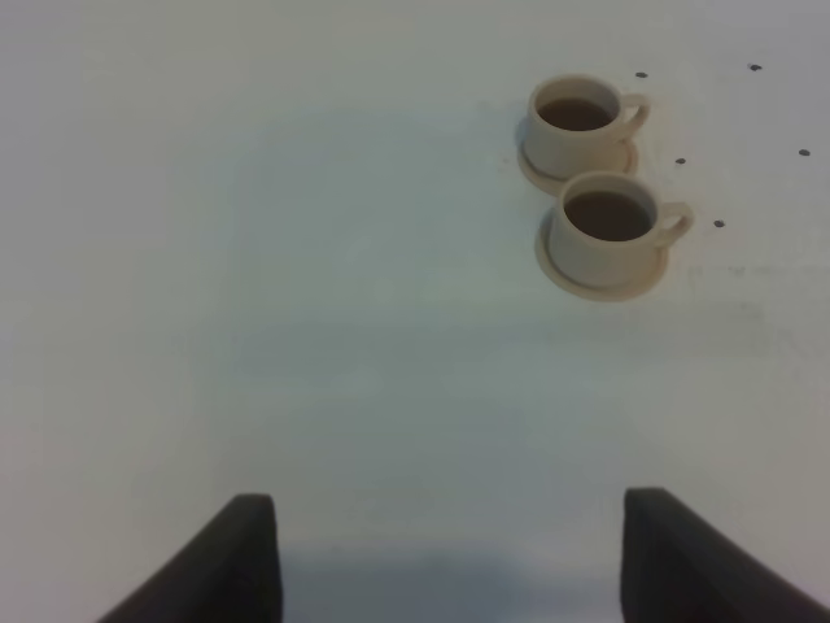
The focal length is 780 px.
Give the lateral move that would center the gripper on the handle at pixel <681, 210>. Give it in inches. 5.2 inches right
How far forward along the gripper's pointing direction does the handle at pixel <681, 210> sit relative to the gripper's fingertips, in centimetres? 29.4 centimetres
